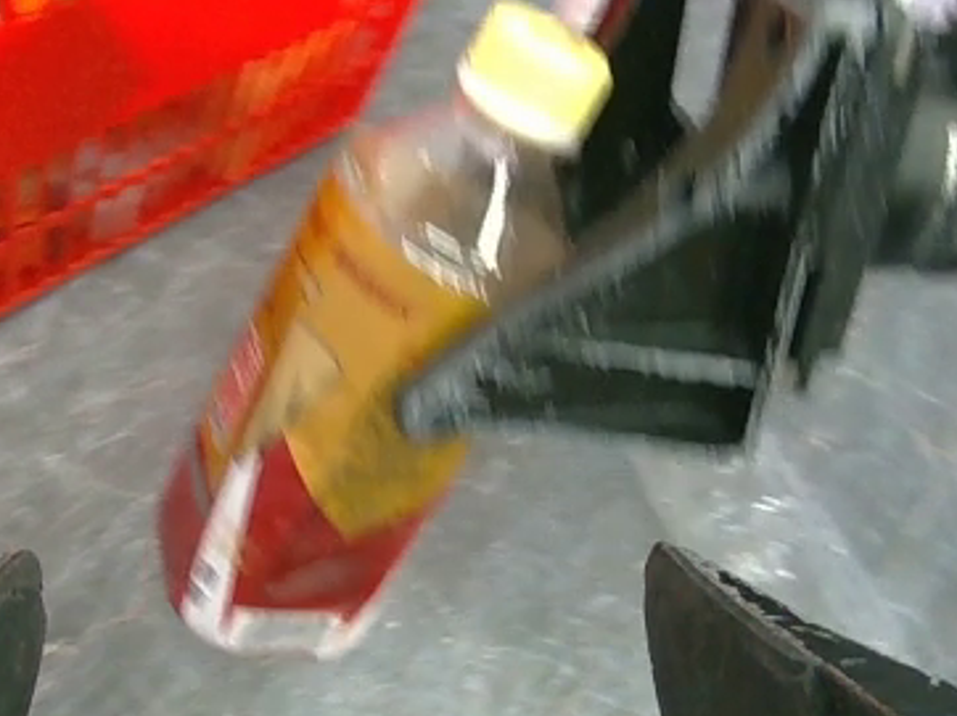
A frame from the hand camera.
Moving the center of a region of interest from the yellow cap seen at (x=530, y=75) over to the bottle seen at (x=300, y=498), is the horizontal move to the left or right? -> Left
Split the photo with one vertical cut so the bottle seen at (x=300, y=498) and the yellow cap seen at (x=530, y=75) land in different parts: is the yellow cap seen at (x=530, y=75) in the right or left part? -> Right
Suppose the image is mirrored top-to-bottom; is the yellow cap seen at (x=530, y=75) then positioned higher in it than the bottle seen at (x=300, y=498)? -> No
